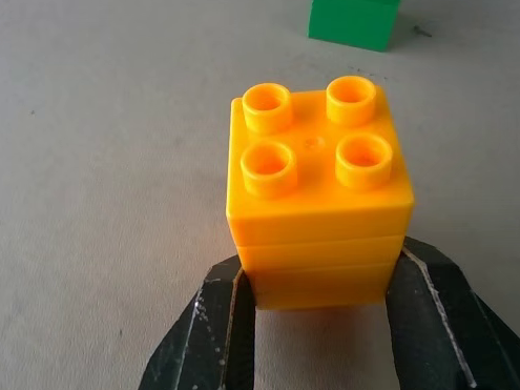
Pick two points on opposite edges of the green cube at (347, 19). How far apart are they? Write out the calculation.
Actual span ≈ 3.1 cm
Edges: (310, 15), (392, 26)
Span in the image = √((392 - 310)² + (26 - 15)²) = 83 px
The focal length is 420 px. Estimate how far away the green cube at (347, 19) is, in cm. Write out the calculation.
Distance from the camera = focal length × actual span / span in the image = 420 × 3.1 / 83 = 15.7 cm
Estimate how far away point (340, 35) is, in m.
0.161
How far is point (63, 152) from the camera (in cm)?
13.4
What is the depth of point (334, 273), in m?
0.088
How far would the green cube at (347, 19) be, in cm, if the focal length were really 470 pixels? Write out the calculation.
Distance from the camera = focal length × actual span / span in the image = 470 × 3.1 / 83 = 17.6 cm
